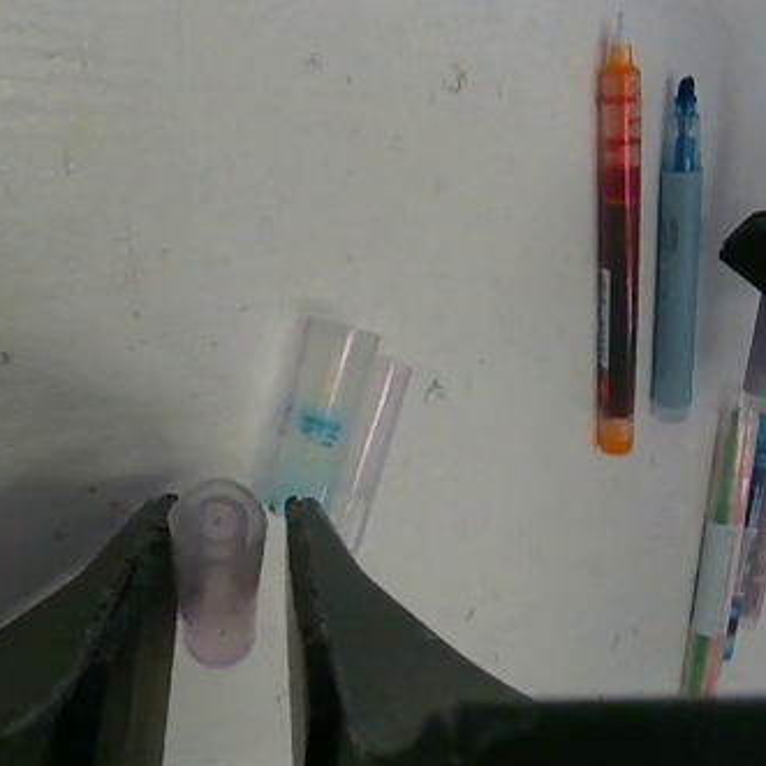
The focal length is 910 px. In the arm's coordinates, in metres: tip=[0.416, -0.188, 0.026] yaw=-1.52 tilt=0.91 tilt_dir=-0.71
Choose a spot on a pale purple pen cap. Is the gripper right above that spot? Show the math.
Pale purple pen cap: pixel (221, 588)
Where the gripper would land: (182, 482)
Gap right in the image ≈ -0.012 m (measured parallel to the ground, though from here the point appears right of the landing spot)
Gap up in the image ≈ -0.006 m
Image right, in the arm's axes = (cos(yaw), sin(yaw)) = (cos(-1.52), sin(-1.52)) = (0.051, -0.999)
Image up, in the arm's axes = (-sin(yaw), cos(yaw)) = (0.999, 0.051)
Move = gap right * image right + gap up * image up = -0.012 * (0.051, -0.999) + (-0.006) * (0.999, 0.051) = (-0.007, 0.012) m
New position = tip + move = (0.416, -0.188) + (-0.007, 0.012) = (0.409, -0.176) m
Distance to move = sqrt((-0.007)^2 + 0.012^2) = 0.014 m
Lined up (within 0.02 m)? 0.014 < 0.02, so yes
